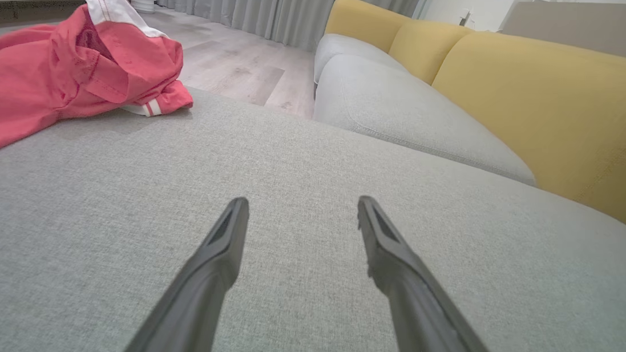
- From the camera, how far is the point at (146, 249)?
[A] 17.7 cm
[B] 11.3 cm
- A
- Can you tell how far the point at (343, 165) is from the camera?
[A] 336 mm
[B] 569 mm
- A
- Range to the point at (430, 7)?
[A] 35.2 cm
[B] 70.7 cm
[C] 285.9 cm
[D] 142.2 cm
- C
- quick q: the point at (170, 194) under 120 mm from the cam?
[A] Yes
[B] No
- B
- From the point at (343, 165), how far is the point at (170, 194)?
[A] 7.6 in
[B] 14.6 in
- A
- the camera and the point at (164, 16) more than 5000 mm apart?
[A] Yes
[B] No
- B
